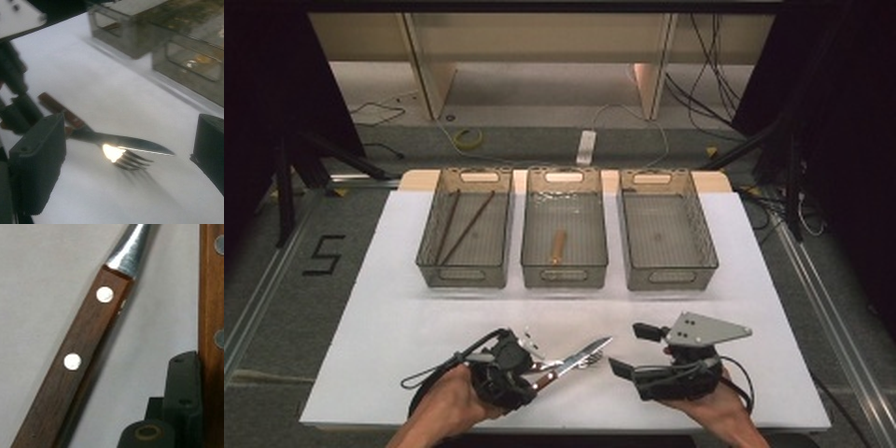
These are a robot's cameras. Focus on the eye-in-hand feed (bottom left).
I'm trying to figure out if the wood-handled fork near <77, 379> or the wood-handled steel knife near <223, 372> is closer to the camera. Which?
the wood-handled steel knife
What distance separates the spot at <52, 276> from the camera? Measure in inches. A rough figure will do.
6 in
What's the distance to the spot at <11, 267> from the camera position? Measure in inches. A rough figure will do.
6 in
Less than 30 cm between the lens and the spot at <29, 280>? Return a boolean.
true
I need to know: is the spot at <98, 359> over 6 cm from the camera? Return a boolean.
true
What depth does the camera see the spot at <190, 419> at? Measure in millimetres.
66 mm
